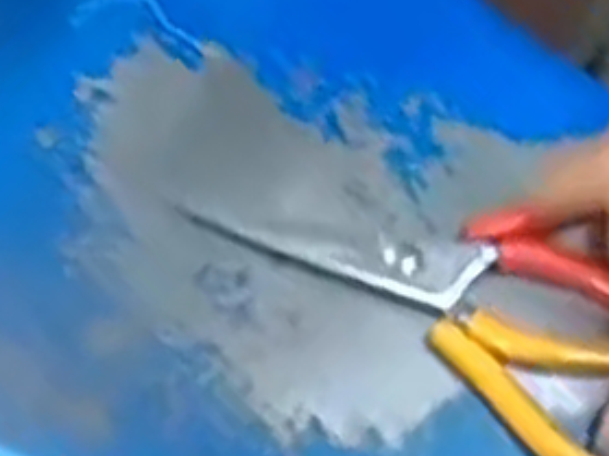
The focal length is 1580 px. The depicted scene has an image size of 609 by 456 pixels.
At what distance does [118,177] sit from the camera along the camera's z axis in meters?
0.50

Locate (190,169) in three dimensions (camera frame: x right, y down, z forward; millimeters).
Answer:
(-36, -19, 505)

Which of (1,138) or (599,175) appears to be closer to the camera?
(599,175)

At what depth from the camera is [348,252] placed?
1.624 feet

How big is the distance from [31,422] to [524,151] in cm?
17.6

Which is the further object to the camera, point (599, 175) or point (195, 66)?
point (195, 66)

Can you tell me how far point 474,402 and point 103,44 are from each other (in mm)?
167

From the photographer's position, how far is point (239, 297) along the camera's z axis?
49.3cm

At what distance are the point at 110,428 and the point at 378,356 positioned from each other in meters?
0.09

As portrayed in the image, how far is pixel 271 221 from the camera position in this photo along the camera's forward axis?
19.67 inches

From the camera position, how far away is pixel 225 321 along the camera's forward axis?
49.1 cm

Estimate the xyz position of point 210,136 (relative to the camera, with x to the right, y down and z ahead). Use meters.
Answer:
(-0.030, -0.029, 0.509)

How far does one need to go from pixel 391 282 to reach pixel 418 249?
0.01 m

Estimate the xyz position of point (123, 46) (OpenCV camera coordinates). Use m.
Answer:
(-0.059, -0.059, 0.519)

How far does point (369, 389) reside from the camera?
485 mm

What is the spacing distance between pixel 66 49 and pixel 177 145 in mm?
49

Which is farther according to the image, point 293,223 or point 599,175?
point 293,223

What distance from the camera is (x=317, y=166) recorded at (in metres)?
0.51

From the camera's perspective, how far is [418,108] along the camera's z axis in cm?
51.8

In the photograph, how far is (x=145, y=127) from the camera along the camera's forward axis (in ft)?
1.68

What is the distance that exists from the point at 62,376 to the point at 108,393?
15 millimetres
